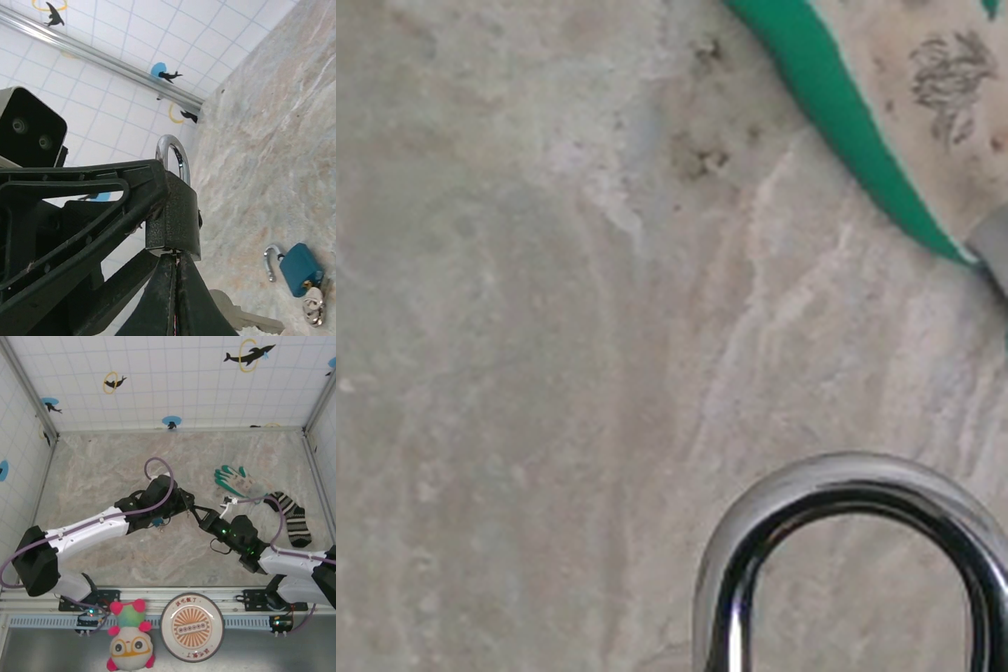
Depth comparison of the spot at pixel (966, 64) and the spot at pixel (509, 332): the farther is the spot at pixel (966, 64).
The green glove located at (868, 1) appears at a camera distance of fourteen inches.
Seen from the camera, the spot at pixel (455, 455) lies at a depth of eleven inches.
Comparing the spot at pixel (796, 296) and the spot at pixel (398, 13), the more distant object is the spot at pixel (796, 296).
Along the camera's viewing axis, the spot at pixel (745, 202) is thirteen inches out.
